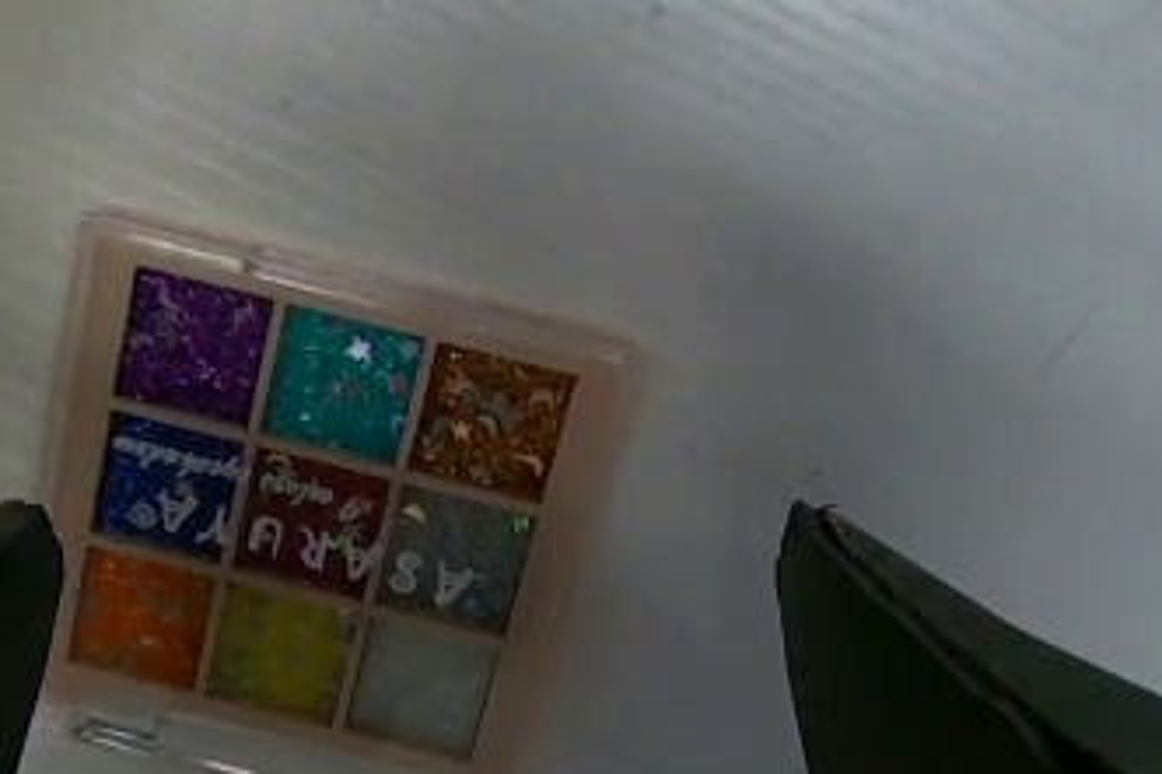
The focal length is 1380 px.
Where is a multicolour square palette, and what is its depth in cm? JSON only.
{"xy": [327, 478], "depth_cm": 17.6}
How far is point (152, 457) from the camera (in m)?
0.18
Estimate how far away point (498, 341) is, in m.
0.17
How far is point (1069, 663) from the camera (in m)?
0.10
